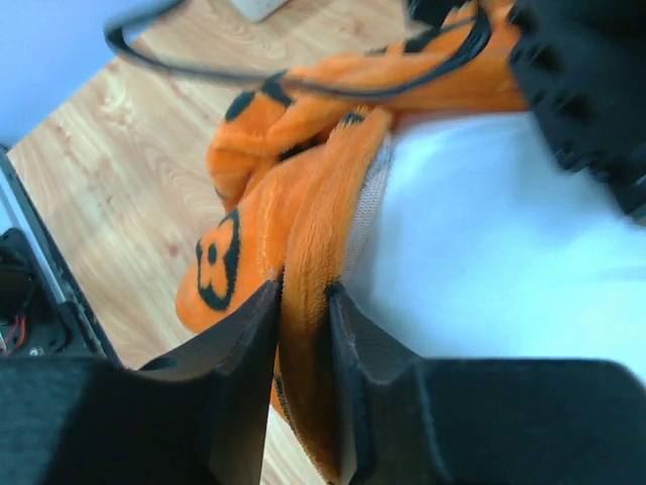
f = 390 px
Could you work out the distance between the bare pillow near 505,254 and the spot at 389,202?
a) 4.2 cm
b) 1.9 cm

a

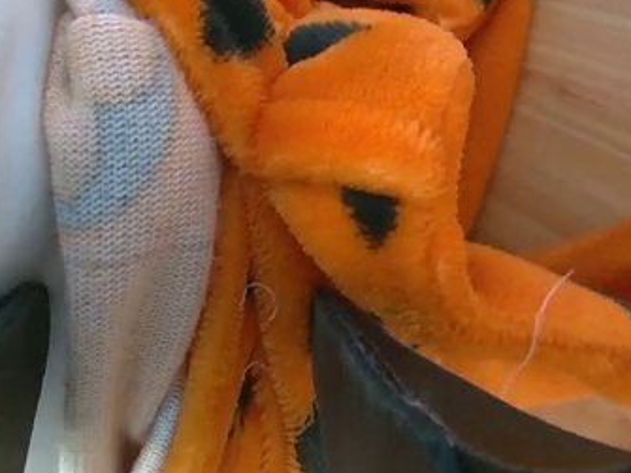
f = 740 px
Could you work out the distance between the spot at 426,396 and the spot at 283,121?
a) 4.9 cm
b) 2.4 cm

a

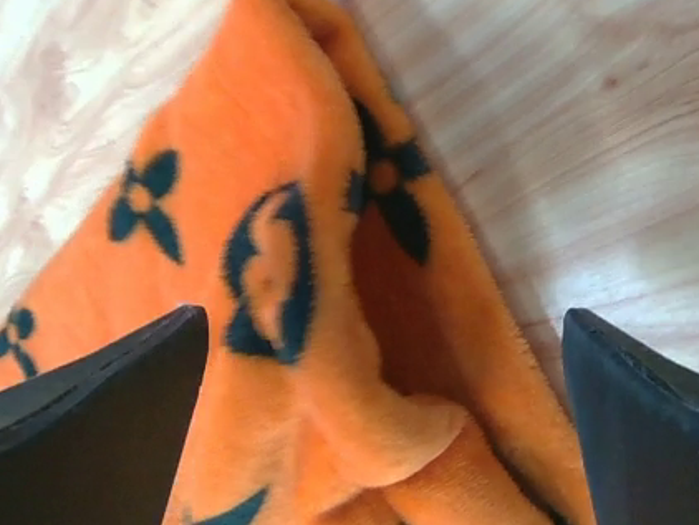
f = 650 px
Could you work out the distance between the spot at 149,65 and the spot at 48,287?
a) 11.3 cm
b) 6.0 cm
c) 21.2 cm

a

